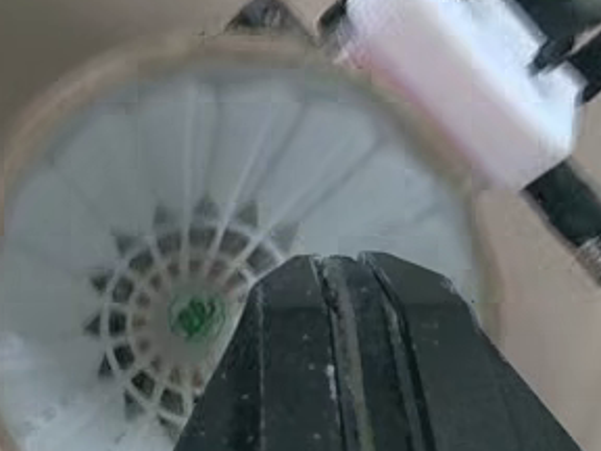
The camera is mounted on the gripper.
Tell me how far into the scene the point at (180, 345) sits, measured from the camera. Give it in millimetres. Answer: 129
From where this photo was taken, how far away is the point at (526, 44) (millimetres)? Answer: 135
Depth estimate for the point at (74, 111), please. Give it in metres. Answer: 0.116
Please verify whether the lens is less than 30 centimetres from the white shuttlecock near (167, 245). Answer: yes
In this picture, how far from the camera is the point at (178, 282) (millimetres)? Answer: 128
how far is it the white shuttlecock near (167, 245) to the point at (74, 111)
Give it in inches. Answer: 1.0
